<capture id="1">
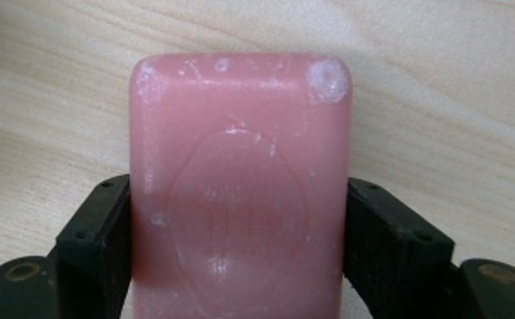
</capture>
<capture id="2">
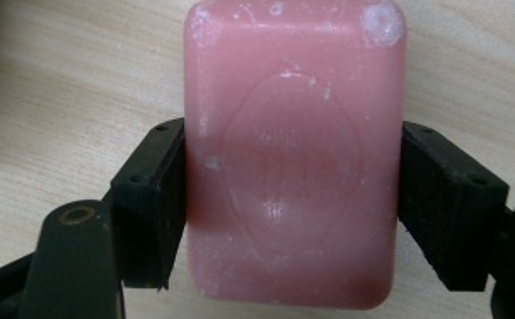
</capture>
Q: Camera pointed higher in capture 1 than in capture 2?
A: yes
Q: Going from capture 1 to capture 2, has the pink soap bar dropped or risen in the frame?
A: risen
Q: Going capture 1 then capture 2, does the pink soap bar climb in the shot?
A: yes
